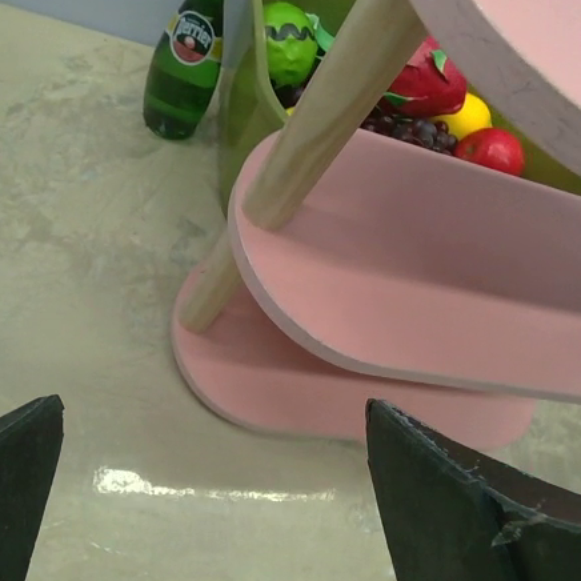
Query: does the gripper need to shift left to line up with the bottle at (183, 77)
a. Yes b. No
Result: a. Yes
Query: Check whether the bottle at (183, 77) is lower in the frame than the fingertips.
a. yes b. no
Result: b. no
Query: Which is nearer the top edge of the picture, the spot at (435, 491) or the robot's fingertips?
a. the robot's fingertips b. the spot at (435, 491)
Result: a. the robot's fingertips
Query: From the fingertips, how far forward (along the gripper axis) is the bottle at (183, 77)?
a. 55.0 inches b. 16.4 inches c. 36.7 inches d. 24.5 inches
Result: b. 16.4 inches
